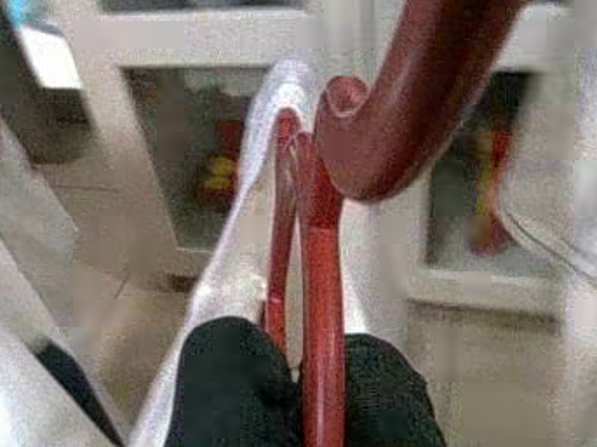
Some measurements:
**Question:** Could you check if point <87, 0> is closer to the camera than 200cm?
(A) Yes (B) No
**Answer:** (A) Yes

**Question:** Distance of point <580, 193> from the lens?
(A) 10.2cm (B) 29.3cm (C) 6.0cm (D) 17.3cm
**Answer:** (B) 29.3cm

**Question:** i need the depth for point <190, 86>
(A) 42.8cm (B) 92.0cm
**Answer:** (B) 92.0cm

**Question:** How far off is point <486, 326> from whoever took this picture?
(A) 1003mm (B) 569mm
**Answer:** (A) 1003mm

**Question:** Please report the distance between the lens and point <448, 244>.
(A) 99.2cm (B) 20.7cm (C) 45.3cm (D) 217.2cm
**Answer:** (A) 99.2cm

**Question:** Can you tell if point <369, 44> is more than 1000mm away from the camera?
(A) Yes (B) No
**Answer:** (B) No

